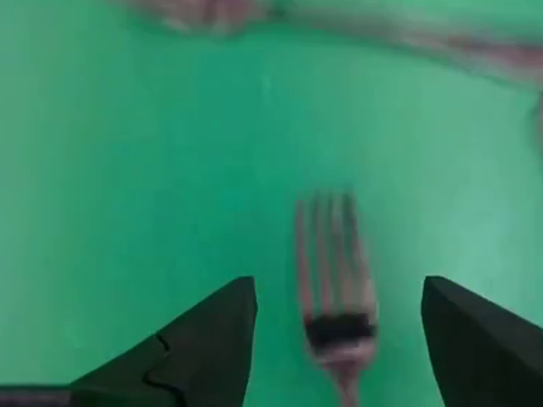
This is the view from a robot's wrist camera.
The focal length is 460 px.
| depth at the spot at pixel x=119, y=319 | 7.2 in |
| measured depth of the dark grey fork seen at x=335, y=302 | 6.7 in |
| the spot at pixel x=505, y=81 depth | 7.2 in |
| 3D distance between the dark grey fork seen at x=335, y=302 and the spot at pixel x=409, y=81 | 3.7 in |
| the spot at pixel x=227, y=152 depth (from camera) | 7.5 in |
